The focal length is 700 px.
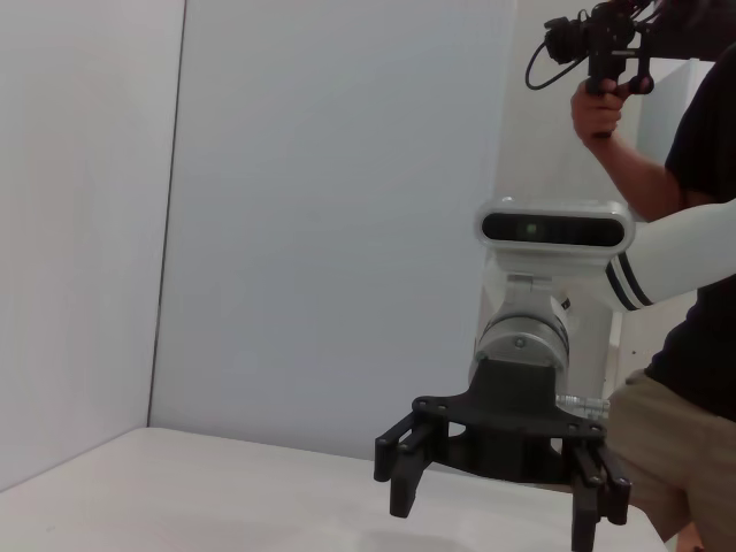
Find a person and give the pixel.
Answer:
(677, 345)

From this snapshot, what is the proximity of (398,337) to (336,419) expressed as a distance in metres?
0.13

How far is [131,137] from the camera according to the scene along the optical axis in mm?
743

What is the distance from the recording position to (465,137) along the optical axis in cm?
80.7

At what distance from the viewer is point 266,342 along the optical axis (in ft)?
2.80

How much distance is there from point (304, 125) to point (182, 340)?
301 millimetres

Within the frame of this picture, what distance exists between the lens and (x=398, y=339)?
832 millimetres

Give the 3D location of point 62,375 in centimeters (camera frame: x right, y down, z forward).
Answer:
(-29.1, 9.5, 69.2)

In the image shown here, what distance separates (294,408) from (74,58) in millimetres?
455

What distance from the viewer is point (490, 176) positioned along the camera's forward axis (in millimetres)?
806

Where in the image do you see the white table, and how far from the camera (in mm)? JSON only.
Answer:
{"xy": [173, 489], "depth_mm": 707}

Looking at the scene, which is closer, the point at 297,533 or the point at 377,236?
the point at 297,533

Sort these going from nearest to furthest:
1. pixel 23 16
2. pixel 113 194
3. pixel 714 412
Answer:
pixel 23 16
pixel 113 194
pixel 714 412

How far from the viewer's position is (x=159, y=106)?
79.3 centimetres

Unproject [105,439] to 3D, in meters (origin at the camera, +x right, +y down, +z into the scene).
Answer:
(-0.285, 0.180, 0.790)

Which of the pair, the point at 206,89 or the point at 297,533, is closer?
the point at 297,533

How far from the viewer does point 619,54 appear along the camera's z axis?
0.82 metres

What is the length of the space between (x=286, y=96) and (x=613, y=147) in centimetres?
42.5

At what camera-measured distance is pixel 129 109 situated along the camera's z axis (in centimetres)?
73.3
